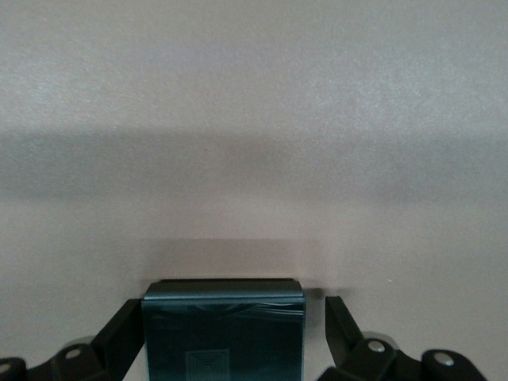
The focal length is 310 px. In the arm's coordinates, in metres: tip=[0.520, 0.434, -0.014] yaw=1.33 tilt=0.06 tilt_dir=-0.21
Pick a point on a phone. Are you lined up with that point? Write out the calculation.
Phone: at (224, 334)
Where the gripper would land: (235, 303)
Offset right in the picture ~ -0.002 m
Offset up in the picture ~ 0.006 m (as if seen from straight overhead; perspective puts the point's pixel below the landing spot)
Picture right, in the arm's axes = (cos(yaw), sin(yaw)) = (cos(1.33), sin(1.33)) = (0.238, 0.971)
Picture up, in the arm's axes = (-sin(yaw), cos(yaw)) = (-0.971, 0.238)
Move = offset right * picture right + offset up * picture up = -0.002 * (0.238, 0.971) + 0.006 * (-0.971, 0.238) = (-0.006, -0.001) m
Target = tip + move = (0.520, 0.434) + (-0.006, -0.001) = (0.514, 0.433) m
Length of the move = sqrt((-0.006)**2 + (-0.001)**2) = 0.006 m
Lined up (within 0.02 m)? 0.006 < 0.02, so yes
